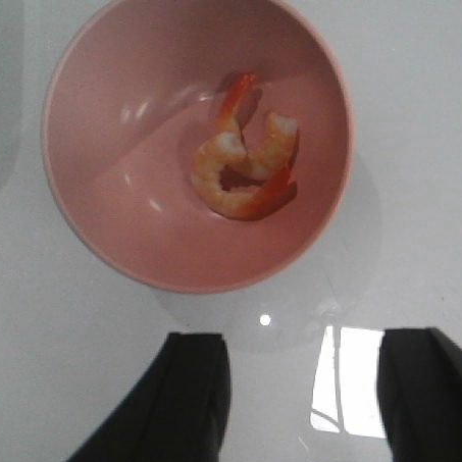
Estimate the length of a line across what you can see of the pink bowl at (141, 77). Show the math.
True size ≈ 13.2 cm
Edge pixels: (43, 146), (351, 146)
Size in pixels = 351 - 43 = 308 px
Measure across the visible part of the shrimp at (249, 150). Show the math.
True size ≈ 4.1 cm
Edge pixels: (217, 134), (290, 171)
Size in pixels = sqrt((290 - 217)^2 + (171 - 134)^2) = 82 px
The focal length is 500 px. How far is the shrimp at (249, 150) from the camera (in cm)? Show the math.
Distance from the camera = focal length * true size / size in pixels = 500 * 4.1 / 82 = 25.0 cm
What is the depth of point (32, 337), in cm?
27.8
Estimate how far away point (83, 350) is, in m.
0.278
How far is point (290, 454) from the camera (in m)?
0.277
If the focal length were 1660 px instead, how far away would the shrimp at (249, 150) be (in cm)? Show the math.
Distance from the camera = focal length * true size / size in pixels = 1660 * 4.1 / 82 = 83.0 cm
